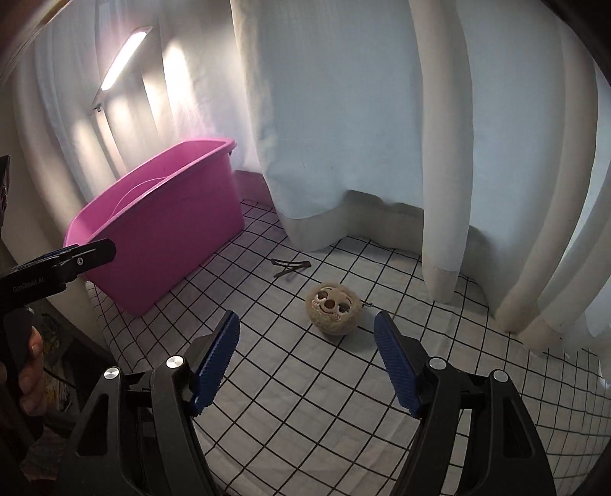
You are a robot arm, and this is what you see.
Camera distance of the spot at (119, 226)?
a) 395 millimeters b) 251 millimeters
b
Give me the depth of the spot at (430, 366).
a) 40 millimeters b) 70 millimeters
b
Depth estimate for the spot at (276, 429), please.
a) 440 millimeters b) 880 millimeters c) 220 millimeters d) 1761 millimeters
c
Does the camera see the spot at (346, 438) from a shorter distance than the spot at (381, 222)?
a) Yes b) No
a
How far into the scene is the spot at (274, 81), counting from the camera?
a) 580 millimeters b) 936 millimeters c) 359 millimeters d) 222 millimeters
d
